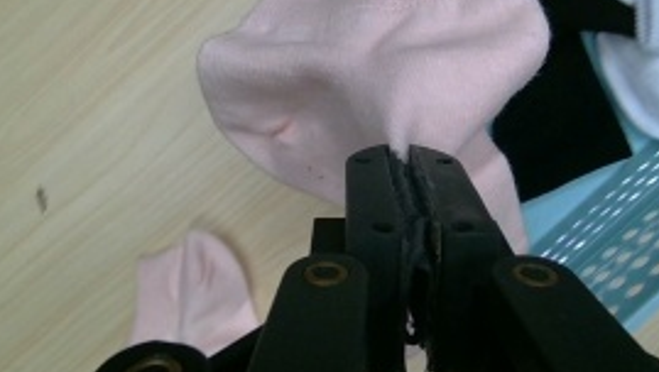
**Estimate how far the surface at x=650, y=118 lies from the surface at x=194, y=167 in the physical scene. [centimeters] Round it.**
27cm

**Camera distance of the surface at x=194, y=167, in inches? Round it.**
13in

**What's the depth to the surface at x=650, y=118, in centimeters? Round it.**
29cm

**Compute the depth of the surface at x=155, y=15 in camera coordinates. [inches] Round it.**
13in

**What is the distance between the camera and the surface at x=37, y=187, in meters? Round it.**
0.34m

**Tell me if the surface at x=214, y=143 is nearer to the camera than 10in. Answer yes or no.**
no

